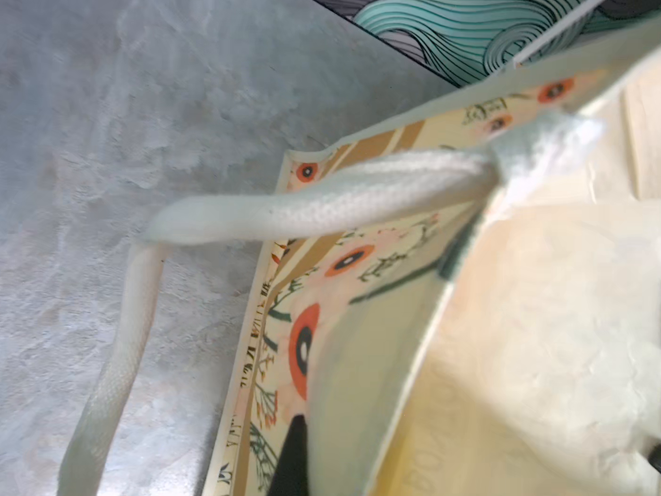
I need to know which is nearer the camera, the surface at (523, 430) or the surface at (167, 481). Answer in a sentence.
Pretty sure it's the surface at (523, 430).
Judge whether the surface at (108, 127) lies more than 0.6 m away from the camera. (Y/N)
N
is the surface at (213, 413) further away than 0.7 m from cam
(Y/N)
N
